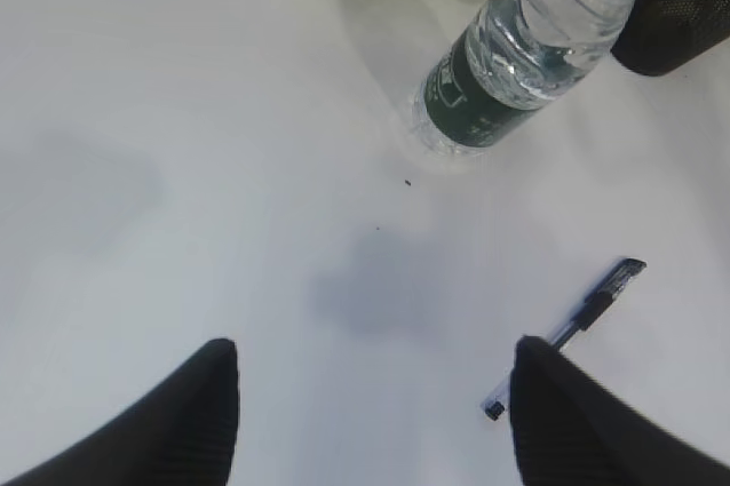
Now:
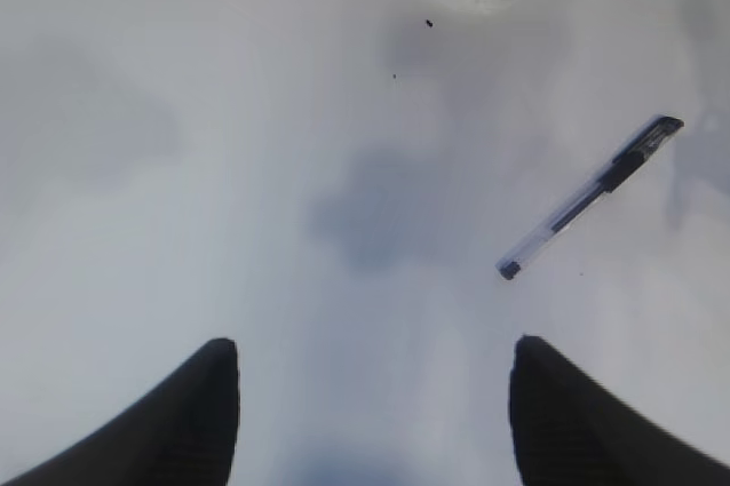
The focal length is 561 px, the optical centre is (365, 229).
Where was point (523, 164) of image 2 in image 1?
[500, 305]
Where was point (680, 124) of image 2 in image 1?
[642, 265]
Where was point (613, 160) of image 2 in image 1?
[585, 299]
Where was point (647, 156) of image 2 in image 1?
[615, 295]
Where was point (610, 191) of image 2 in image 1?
[584, 329]
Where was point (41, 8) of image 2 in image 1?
[65, 182]
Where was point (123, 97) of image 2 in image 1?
[131, 257]
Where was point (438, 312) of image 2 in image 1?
[427, 455]
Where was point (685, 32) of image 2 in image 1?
[639, 183]
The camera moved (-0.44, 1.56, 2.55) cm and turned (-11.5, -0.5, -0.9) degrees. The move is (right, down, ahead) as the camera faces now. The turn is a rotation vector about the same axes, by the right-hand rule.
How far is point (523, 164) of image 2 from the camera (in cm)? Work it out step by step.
Same point in image 1: (500, 305)
Lens distortion: small
With the camera's turn undone = (500, 305) rotated by (11.5, 0.5, 0.9) degrees = (504, 194)
Disparity in y = 194 - 164 = 30 px
Pixels from centre = 194 - 229 = -35 px
Depth = (focal length * move down - pixels from centre * move ahead) / disparity = (561 * 1.56 - (-35) * 2.55) / 30 = (875.16 - (-89.25)) / 30 = 964.41 / 30 = 32.1 cm
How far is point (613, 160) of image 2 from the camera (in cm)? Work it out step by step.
Same point in image 1: (585, 299)
Lens distortion: small
With the camera's turn undone = (585, 299) rotated by (11.5, 0.5, 0.9) degrees = (589, 189)
Disparity in y = 189 - 160 = 29 px
Pixels from centre = 189 - 229 = -40 px
Depth = (focal length * move down - pixels from centre * move ahead) / disparity = (561 * 1.56 - (-40) * 2.55) / 29 = (875.16 - (-102)) / 29 = 977.16 / 29 = 33.7 cm
